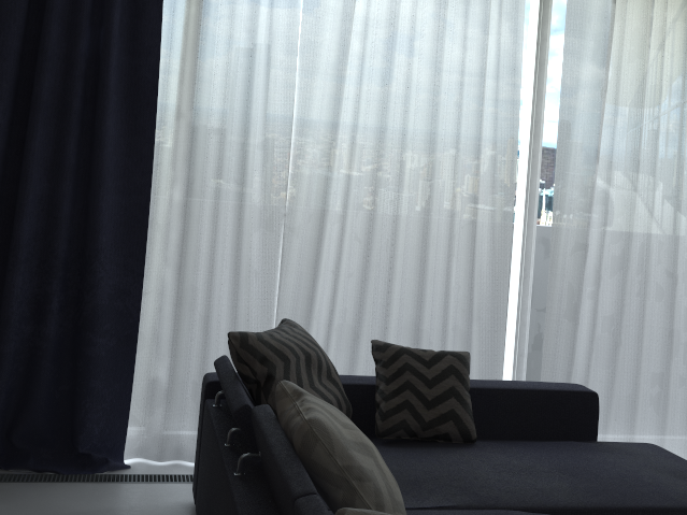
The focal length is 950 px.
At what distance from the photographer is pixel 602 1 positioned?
452 centimetres

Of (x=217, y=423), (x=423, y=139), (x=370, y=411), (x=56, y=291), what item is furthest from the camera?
(x=423, y=139)

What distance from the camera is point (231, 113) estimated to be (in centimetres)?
428

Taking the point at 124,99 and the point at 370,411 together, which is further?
the point at 124,99

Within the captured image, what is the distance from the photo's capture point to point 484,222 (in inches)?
180

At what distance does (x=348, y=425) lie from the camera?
2.53 metres

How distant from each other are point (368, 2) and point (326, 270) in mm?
1261

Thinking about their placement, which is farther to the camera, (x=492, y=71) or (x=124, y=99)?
(x=492, y=71)

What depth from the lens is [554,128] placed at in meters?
4.76

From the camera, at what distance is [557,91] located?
4.75 metres

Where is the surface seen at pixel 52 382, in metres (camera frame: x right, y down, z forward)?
(-1.22, 0.52, 4.17)

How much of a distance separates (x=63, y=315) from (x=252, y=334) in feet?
4.03

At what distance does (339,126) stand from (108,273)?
3.93ft

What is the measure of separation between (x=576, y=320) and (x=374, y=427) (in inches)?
51.0

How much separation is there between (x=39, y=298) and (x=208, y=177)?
34.1 inches

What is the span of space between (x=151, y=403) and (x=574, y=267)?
2066mm

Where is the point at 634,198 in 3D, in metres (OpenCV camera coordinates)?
(1.43, -0.29, 4.60)

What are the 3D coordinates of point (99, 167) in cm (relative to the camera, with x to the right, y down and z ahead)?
(-103, -39, 407)

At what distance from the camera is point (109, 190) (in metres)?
4.10

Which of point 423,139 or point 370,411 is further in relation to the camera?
point 423,139

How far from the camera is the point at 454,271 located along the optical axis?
4.56m

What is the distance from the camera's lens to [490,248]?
15.0 ft

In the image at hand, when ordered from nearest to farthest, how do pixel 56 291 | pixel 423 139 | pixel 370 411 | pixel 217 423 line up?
1. pixel 217 423
2. pixel 370 411
3. pixel 56 291
4. pixel 423 139
